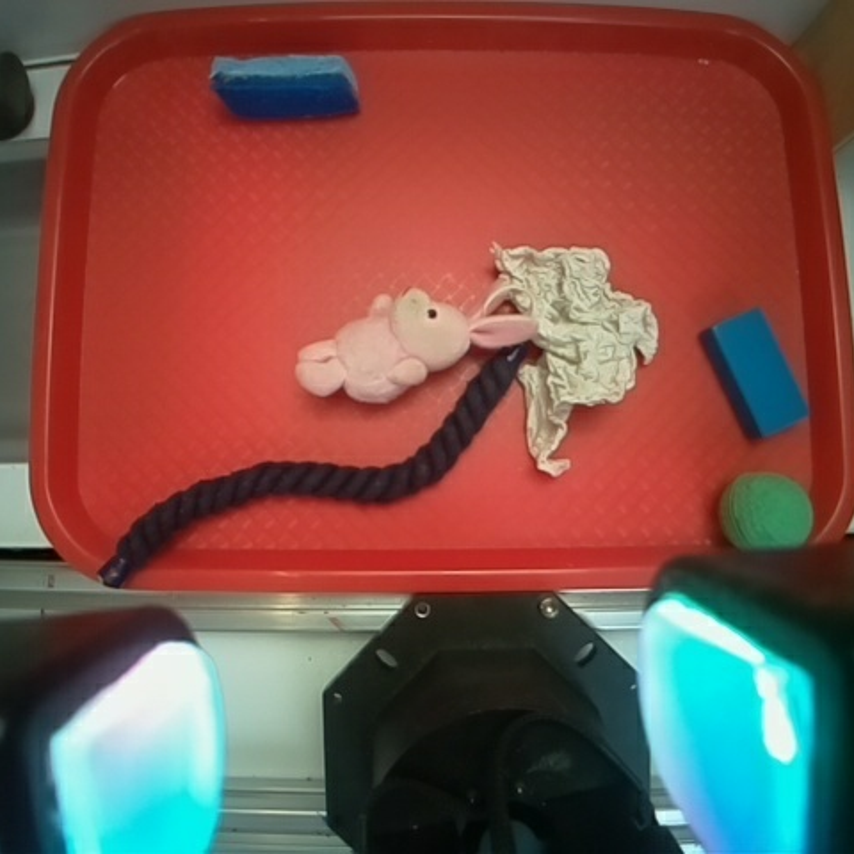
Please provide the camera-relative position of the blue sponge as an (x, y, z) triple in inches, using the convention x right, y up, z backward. (-3.0, 6.7, -11.0)
